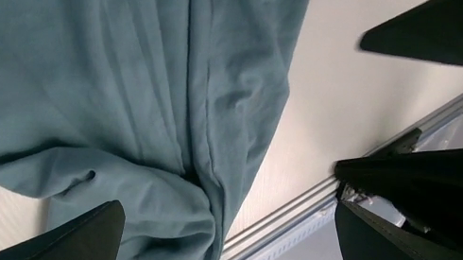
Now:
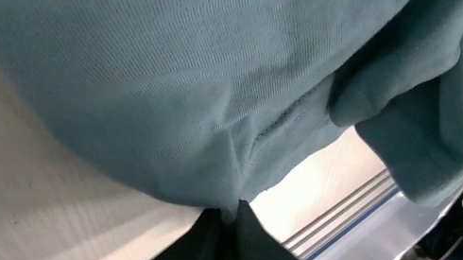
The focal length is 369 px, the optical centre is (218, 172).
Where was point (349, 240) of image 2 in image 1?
[280, 246]
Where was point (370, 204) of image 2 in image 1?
[289, 221]
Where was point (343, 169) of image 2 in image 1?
[254, 201]
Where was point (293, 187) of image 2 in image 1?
hidden
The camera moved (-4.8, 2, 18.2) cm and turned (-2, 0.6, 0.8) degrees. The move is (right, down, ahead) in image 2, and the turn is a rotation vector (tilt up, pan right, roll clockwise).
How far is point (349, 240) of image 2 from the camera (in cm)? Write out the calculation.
In image 1: (280, 246)
Lens distortion: small
Corrected for the turn = (280, 246) rotated by (2, -0.6, -0.8) degrees = (277, 232)
Shift in x = 277 - 349 = -72 px
Pixels from centre = 277 - 218 = 59 px
Depth = (focal length × move right - pixels from centre × move ahead) / shift = (369 × (-4.8) - 59 × 18.2) / (-72) = (-1771.2 - 1073.8) / (-72) = -2845 / (-72) = 39.5 cm
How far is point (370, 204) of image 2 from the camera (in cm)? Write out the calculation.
In image 1: (289, 221)
Lens distortion: small
Corrected for the turn = (289, 221) rotated by (2, -0.6, -0.8) degrees = (285, 207)
Shift in x = 285 - 370 = -85 px
Pixels from centre = 285 - 218 = 67 px
Depth = (focal length × move right - pixels from centre × move ahead) / shift = (369 × (-4.8) - 67 × 18.2) / (-85) = (-1771.2 - 1219.4) / (-85) = -2990.6 / (-85) = 35.2 cm
